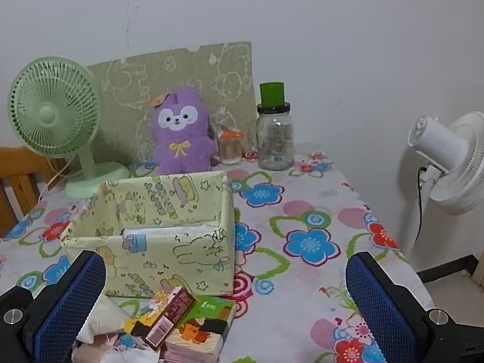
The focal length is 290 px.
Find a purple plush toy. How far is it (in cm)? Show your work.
Location: (183, 147)
Edges: (151, 133), (208, 127)
Size in pixels = √((208 - 151)² + (133 - 127)²) = 57 px
True size ≈ 13.1 cm
Distance from the camera = focal length × true size / size in pixels = 290 × 13.1 / 57 = 66.6 cm
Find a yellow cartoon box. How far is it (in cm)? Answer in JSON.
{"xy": [189, 221], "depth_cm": 44.2}
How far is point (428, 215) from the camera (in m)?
0.863
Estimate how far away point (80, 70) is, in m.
0.485
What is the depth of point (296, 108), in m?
0.723
